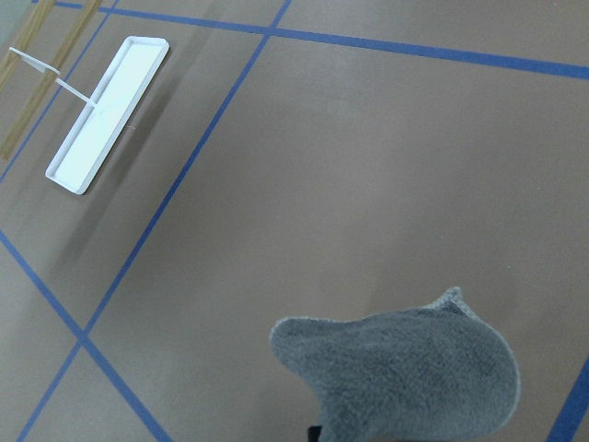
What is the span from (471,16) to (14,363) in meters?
0.605

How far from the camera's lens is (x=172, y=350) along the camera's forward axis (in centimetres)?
38.7

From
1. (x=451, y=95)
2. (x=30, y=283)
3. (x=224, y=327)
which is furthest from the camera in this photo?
(x=30, y=283)

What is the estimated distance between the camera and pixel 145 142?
1.740 ft

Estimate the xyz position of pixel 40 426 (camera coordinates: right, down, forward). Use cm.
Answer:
(-26.4, 21.4, 43.7)

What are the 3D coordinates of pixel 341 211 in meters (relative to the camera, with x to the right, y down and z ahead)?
(0.038, -0.007, 0.351)

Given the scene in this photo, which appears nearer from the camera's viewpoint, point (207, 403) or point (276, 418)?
point (276, 418)

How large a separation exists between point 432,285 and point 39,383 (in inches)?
17.01

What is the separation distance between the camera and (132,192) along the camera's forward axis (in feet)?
1.656

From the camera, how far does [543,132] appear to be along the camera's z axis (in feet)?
0.961

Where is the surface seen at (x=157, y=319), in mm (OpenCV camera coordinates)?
(-133, 96, 410)

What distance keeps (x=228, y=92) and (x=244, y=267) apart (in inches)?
8.53

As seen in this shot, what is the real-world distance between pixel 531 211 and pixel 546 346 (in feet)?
0.281

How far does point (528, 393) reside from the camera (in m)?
0.243

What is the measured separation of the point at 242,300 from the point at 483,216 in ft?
0.669

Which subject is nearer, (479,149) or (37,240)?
(479,149)

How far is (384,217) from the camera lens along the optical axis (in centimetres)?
33.0

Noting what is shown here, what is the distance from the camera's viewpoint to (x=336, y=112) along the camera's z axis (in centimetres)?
39.3

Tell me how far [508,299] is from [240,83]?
0.353m

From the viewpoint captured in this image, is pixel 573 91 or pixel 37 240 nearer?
pixel 573 91

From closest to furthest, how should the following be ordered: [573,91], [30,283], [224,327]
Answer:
[573,91] → [224,327] → [30,283]

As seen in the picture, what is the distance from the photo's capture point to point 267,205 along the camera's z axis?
0.393 meters

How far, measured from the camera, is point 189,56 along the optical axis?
0.554m
